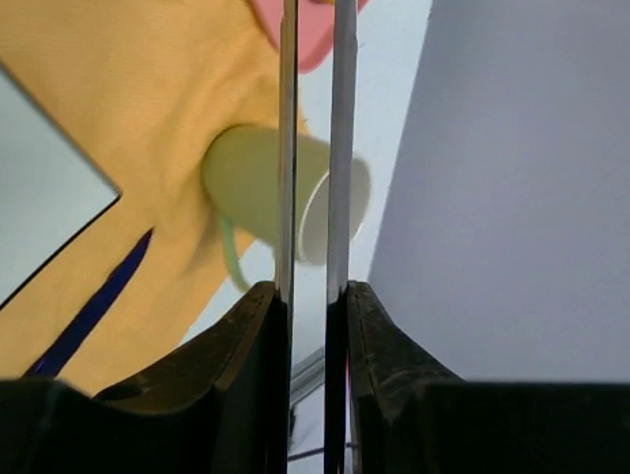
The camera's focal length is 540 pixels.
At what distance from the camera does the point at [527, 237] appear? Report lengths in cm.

About 62.5 cm.

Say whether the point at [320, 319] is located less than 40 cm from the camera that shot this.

no

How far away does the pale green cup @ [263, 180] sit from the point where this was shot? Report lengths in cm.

Approximately 34.6 cm.

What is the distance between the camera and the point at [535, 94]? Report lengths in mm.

It's 577 mm away.

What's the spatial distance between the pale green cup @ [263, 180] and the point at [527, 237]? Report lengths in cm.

About 40.1 cm.

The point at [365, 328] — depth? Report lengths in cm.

About 10.5 cm from the camera.

